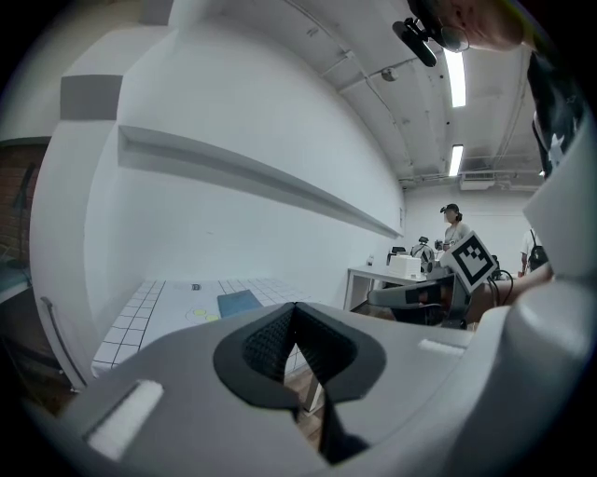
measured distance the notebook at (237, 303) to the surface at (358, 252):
1.73 metres
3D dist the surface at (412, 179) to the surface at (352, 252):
3.54 metres
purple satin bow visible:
N
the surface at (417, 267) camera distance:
1.20 metres
